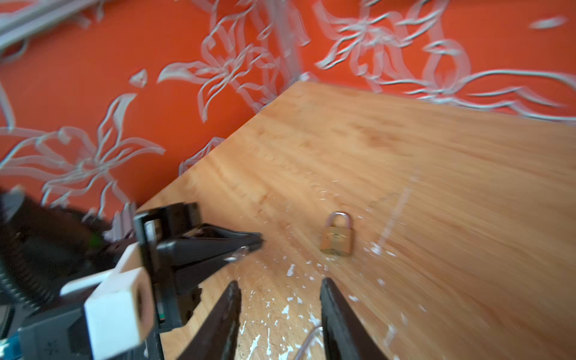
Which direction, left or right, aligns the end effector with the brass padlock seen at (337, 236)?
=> Right
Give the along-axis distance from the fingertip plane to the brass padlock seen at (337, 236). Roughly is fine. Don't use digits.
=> Nineteen centimetres
